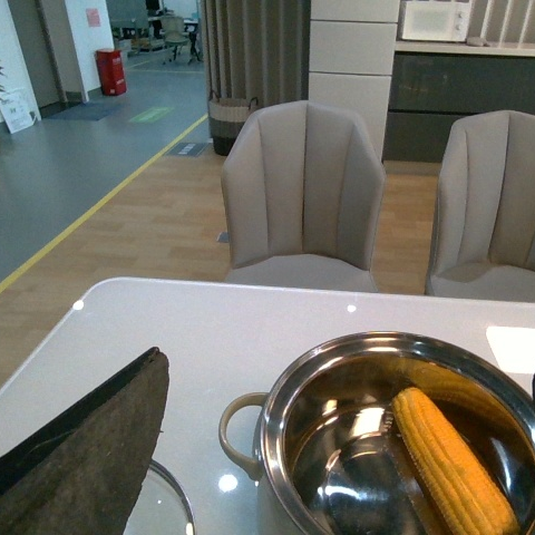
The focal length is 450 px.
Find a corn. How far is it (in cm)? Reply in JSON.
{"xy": [473, 506], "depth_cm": 34.7}
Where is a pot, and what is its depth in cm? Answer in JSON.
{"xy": [329, 465], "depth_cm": 42.5}
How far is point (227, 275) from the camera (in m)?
1.367
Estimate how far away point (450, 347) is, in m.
0.438
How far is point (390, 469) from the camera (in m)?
0.426
